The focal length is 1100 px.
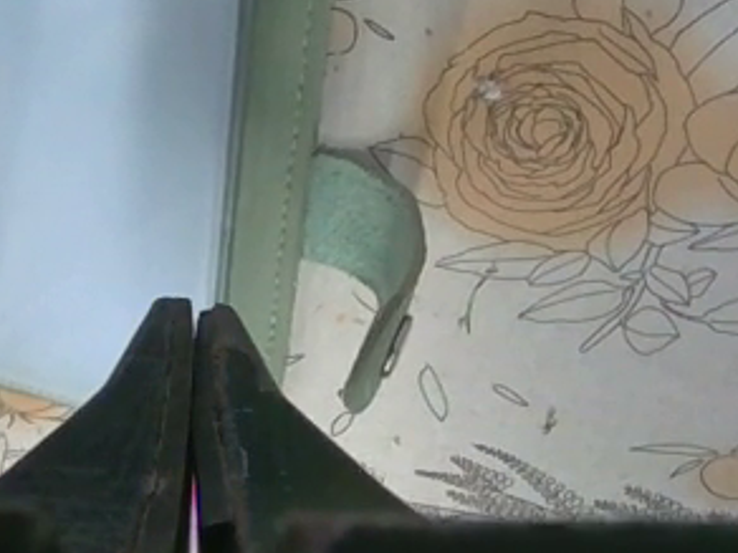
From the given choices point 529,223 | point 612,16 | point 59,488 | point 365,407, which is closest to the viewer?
point 59,488

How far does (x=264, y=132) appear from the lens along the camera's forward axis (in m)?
0.18

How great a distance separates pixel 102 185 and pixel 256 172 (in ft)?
0.09

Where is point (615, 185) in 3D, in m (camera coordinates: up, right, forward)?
(0.015, 0.038, 0.182)

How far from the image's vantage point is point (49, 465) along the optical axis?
0.291ft

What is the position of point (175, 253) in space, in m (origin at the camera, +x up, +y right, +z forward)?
(0.004, -0.034, 0.186)

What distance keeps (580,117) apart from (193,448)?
0.333 feet

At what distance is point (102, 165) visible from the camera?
0.18 metres

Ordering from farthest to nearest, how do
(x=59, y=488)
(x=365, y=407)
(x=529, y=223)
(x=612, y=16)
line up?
(x=365, y=407)
(x=529, y=223)
(x=612, y=16)
(x=59, y=488)

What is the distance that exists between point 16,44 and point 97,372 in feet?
0.22

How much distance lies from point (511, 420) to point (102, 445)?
0.422ft

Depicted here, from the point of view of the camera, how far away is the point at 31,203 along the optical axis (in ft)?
0.60

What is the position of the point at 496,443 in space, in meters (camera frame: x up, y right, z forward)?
(-0.031, 0.023, 0.214)

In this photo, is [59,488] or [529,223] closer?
[59,488]

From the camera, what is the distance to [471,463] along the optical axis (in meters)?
0.22

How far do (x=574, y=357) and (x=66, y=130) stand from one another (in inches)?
3.82

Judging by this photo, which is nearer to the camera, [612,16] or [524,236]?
[612,16]

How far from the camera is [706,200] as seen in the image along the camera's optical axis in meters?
0.18

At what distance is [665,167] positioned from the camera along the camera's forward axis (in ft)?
0.59

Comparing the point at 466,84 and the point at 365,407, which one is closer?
the point at 466,84

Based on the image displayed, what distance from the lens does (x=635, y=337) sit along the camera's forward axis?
198mm

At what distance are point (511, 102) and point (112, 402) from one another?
9.4 centimetres

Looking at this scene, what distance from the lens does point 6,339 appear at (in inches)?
7.92
